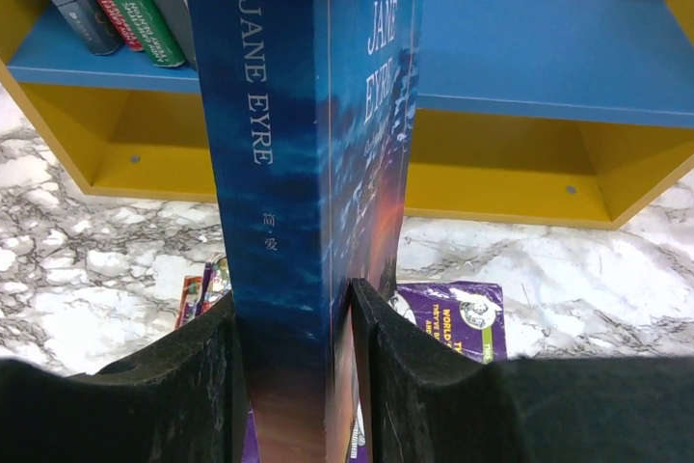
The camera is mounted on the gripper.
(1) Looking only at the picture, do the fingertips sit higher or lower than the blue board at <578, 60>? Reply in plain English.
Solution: The fingertips are lower in the picture.
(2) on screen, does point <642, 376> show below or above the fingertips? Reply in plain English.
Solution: Point <642, 376> appears below the fingertips in the photo.
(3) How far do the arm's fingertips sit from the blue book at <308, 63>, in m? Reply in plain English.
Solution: Around 0.090 m, I'd say.
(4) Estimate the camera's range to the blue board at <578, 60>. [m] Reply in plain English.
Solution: Roughly 0.300 m from the viewpoint.
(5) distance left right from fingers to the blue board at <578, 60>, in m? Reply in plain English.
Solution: My estimate is 0.196 m to the right.
